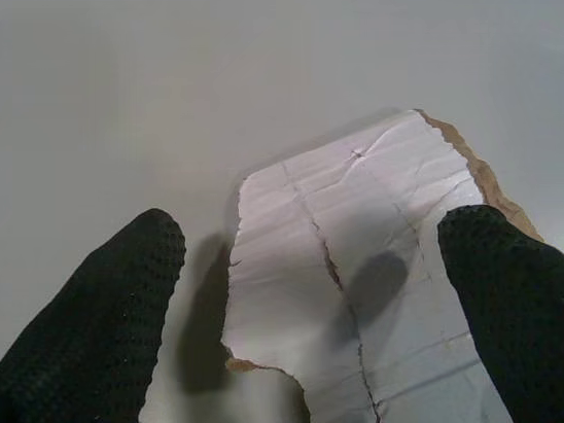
### I need to know which is nearer the camera, the torn paper scrap at pixel (358, 263) or pixel (514, 255).
pixel (514, 255)

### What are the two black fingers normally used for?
Gripping and picking things up

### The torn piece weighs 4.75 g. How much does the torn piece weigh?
The torn piece weighs 4.75 g.

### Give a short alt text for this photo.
Torn, creased white cardboard between two black gripper fingers

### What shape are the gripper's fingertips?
The fingertips are rounded and taper towards the end.

### Need depth of pixel (323, 224) from the camera. A rough figure will do.
118 mm

